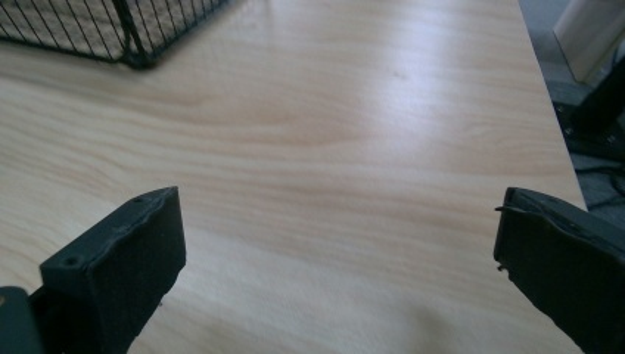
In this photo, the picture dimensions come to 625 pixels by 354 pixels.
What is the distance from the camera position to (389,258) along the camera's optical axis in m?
0.126

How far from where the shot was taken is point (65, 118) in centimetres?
17.6

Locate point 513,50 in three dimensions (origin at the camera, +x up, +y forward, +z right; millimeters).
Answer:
(95, 241, 153)

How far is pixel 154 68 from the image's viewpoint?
21.1 centimetres

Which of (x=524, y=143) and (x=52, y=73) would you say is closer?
(x=524, y=143)

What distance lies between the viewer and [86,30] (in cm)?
24.4

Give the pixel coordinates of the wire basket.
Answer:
[133,44]

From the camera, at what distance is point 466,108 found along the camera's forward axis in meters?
0.192

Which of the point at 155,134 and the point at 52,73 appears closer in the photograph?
the point at 155,134

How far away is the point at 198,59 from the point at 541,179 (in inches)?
8.55

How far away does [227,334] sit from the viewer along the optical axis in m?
0.106

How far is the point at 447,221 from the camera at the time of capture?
0.138 meters

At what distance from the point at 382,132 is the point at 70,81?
0.638ft

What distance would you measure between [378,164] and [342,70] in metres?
0.088

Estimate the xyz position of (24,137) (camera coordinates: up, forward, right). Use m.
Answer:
(0.020, 0.165, -0.149)

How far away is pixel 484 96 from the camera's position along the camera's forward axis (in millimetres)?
200

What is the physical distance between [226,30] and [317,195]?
0.578ft
